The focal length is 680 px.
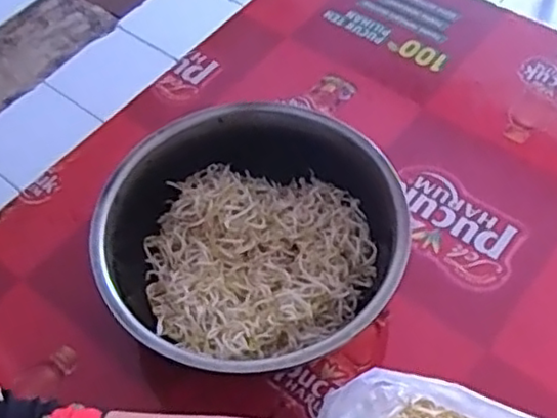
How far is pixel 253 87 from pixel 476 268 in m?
0.365

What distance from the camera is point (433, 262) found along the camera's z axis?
0.729 meters

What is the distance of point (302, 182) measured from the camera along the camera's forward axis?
759 mm

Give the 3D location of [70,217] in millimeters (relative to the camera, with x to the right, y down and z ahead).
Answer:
(-238, 10, 769)

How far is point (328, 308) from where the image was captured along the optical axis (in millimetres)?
673

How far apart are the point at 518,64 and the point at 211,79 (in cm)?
39.4

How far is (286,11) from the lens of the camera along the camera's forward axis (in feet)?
3.147

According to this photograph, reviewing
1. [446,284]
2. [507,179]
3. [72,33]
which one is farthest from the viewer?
[72,33]

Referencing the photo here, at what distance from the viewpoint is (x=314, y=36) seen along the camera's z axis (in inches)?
36.88

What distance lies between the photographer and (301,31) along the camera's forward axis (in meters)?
0.943

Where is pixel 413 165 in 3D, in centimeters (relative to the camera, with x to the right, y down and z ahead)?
(15.7, -5.1, 80.5)

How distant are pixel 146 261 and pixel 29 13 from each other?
65.11 inches

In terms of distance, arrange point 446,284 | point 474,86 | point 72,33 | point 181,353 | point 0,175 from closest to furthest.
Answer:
point 181,353
point 446,284
point 474,86
point 0,175
point 72,33

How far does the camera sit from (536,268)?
724 millimetres

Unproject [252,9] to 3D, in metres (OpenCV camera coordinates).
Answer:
(-0.037, -0.284, 0.973)

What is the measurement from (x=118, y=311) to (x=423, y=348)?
29.6cm

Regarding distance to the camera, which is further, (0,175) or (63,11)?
(63,11)

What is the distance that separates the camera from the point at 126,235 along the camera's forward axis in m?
0.714

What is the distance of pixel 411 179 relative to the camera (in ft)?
2.613

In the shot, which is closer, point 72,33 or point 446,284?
point 446,284

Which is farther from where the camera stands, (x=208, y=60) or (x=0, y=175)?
(x=0, y=175)

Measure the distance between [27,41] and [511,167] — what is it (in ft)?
5.463

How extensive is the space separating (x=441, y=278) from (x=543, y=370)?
129mm
